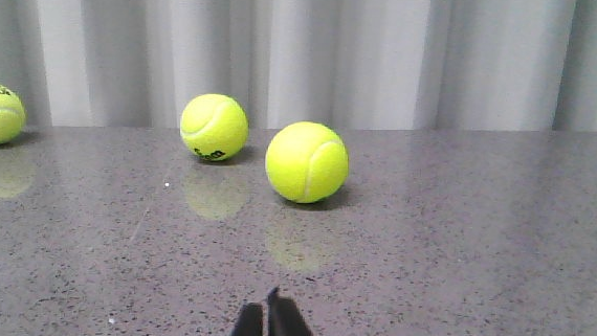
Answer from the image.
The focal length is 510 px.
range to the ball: 39.5 cm
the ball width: 6.6 cm
